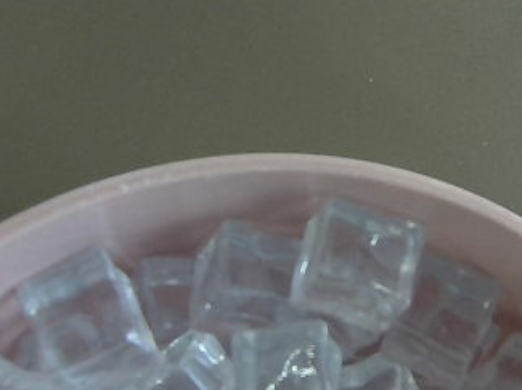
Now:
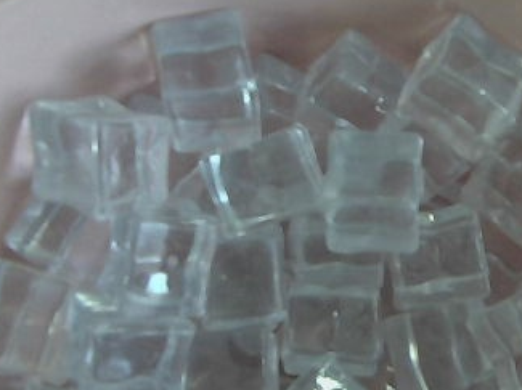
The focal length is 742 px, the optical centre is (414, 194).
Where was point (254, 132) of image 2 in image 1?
[151, 364]
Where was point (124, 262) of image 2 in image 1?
out of view
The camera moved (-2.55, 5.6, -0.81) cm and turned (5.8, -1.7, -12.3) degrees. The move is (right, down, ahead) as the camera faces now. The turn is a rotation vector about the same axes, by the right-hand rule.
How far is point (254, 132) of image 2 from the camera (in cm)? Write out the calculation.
In image 1: (151, 364)
Lens distortion: small
Corrected for the turn = (151, 364) rotated by (-5.8, 1.7, 12.3) degrees = (131, 383)
Parallax in y = 383 − 132 = 251 px
Pixels from centre = 383 − 194 = 189 px
Depth = (focal length × move down − pixels from centre × move ahead) ÷ parallax = (742 × 5.6 − 189 × (-0.81)) ÷ 251 = (4155.2 − (-153.09)) ÷ 251 = 4308.29 ÷ 251 = 17.2 cm
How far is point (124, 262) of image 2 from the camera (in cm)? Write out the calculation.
In image 1: out of view, so can't triangulate
Depth by eye ≈ 16.9 cm
